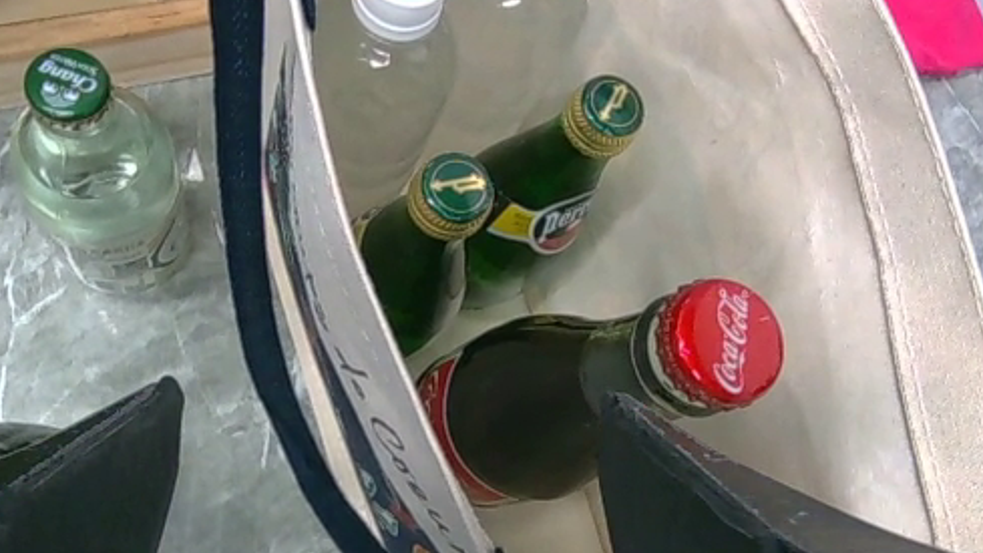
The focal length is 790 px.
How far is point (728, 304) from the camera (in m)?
0.163
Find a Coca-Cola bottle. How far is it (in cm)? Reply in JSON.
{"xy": [513, 399], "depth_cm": 23.2}
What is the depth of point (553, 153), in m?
0.311
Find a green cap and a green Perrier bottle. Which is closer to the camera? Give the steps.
Green cap: pixel (67, 81), depth: about 26.1 cm
Green Perrier bottle: pixel (545, 167), depth: about 31.8 cm
Comparison: 26.1 < 31.8
Closer to the camera: green cap
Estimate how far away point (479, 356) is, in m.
0.255
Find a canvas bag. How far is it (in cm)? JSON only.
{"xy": [787, 171], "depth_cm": 28.1}
